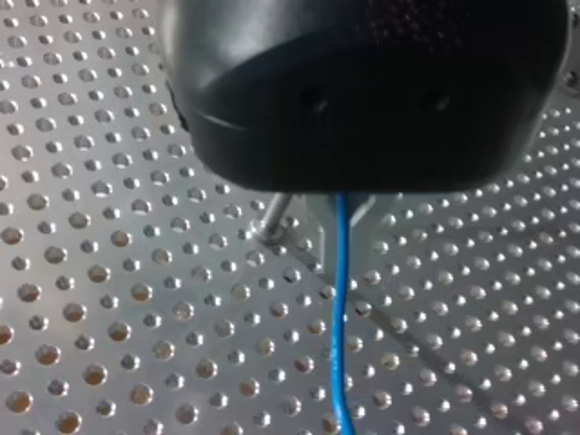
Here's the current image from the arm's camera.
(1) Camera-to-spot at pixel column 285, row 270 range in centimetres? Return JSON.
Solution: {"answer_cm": 27.6}
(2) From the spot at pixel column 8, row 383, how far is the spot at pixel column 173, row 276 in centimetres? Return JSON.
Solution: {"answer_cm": 7.8}
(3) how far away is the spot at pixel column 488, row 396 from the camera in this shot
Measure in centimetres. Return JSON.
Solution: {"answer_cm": 27.1}
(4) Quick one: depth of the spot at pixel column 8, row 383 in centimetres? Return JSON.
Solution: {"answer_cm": 21.5}
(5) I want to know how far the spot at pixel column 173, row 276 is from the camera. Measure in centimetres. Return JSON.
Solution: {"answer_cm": 25.6}
